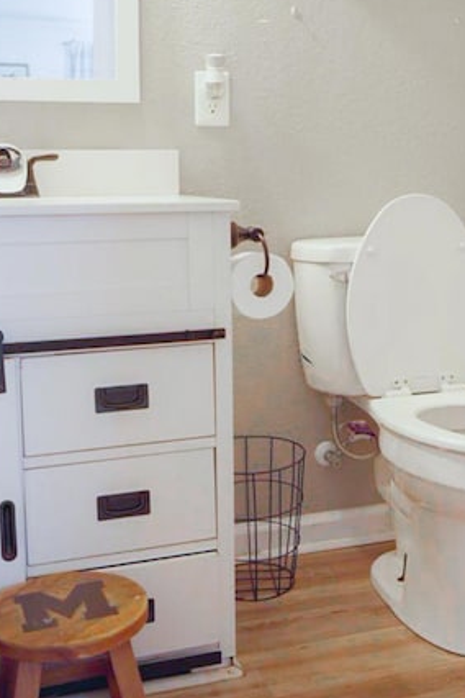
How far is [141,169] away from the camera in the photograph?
2.04 metres

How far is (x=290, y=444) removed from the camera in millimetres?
2333

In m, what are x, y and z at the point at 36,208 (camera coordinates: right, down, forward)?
(-0.36, -0.26, 1.54)

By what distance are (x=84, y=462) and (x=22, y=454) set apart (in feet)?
0.39

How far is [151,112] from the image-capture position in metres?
2.03

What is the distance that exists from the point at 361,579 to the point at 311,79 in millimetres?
1298

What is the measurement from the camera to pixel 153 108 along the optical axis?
6.67 feet

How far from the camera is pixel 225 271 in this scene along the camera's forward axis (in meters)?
1.70

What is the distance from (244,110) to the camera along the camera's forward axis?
2096 millimetres

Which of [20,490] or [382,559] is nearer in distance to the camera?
[20,490]

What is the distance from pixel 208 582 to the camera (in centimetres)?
181

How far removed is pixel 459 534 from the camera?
1.86 m

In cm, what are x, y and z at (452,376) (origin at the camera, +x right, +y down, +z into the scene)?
(55, 6, 209)

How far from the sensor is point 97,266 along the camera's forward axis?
1.63m

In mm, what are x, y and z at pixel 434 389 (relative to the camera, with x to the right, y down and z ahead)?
(501, 95, 2083)

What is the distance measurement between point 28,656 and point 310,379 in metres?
1.00

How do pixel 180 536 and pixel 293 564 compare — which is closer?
pixel 180 536

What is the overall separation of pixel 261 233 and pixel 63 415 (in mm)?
569

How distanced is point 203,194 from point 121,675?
3.63ft

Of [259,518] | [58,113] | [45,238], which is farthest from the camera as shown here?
[259,518]

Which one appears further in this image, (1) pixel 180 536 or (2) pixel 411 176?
(2) pixel 411 176

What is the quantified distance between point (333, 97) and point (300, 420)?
87cm

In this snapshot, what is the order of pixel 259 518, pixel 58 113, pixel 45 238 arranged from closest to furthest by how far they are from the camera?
pixel 45 238, pixel 58 113, pixel 259 518
